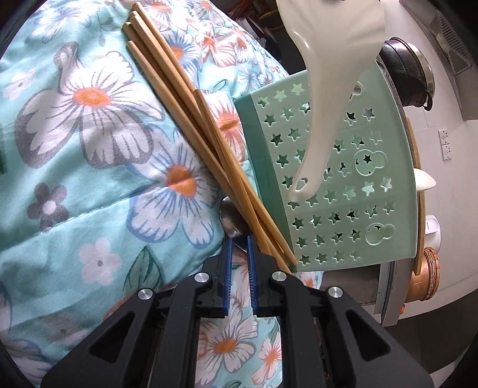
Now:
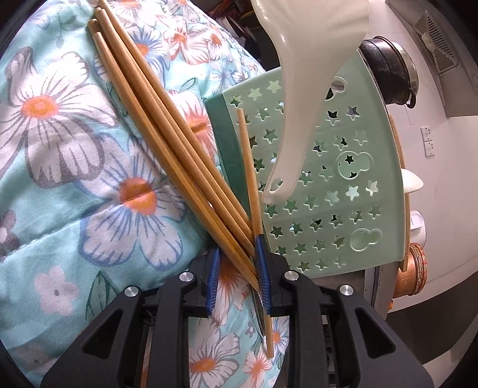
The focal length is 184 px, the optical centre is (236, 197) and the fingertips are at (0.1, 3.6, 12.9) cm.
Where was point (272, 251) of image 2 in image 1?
[293, 242]
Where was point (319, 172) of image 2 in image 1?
[338, 168]
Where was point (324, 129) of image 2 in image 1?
[343, 129]
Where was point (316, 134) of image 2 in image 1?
[336, 134]
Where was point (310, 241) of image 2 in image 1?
[328, 233]
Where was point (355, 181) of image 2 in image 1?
[370, 177]
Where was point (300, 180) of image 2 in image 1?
[322, 176]
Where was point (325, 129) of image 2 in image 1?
[344, 129]
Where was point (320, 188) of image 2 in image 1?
[339, 183]
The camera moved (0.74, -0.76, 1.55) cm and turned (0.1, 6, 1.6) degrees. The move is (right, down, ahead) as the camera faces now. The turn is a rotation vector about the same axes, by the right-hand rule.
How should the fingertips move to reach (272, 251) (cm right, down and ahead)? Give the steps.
In image 1: (293, 242)
Lens distortion: small
Corrected for the turn = (293, 242) rotated by (-0.1, -6, -1.6) degrees = (274, 240)
Shift in y = 240 − 251 = -11 px
Pixels from centre = 240 − 197 = 43 px
Depth = (focal length × move down − pixels from centre × move ahead) / shift = (184 × (-0.76) − 43 × 1.55) / (-11) = (-139.84 − 66.65) / (-11) = -206.49 / (-11) = 18.8 cm
Right of the camera ≈ 3.8 cm
Down from the camera ≈ 5.7 cm
Offset = (right, down, depth) − fingertips = (3.8, 5.7, 18.8) − (0.1, 3.6, 12.9) = (3.7, 2.1, 5.9) cm
Would the fingertips close on that exact spot? no
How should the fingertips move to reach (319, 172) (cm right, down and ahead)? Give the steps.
In image 1: (338, 168)
Lens distortion: too large to triangulate
Depth ≈ 15.6 cm
Right of the camera ≈ 7.6 cm
Down from the camera ≈ -2.3 cm
Offset = (right, down, depth) − fingertips = (7.6, -2.3, 15.6) − (0.1, 3.6, 12.9) = (7.5, -5.9, 2.7) cm
Would the fingertips close on that exact spot? no
